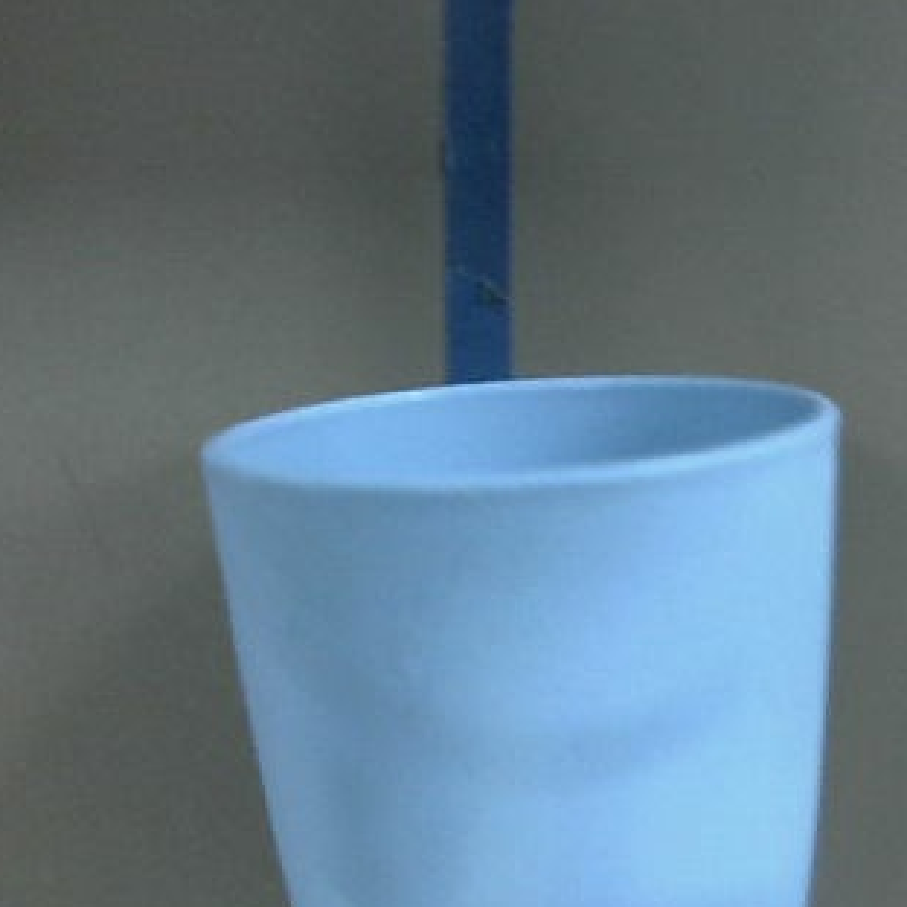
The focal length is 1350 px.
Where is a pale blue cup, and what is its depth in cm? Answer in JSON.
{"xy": [530, 606], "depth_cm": 15.6}
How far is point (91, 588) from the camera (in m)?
0.214
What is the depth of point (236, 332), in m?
0.211
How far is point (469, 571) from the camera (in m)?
0.155
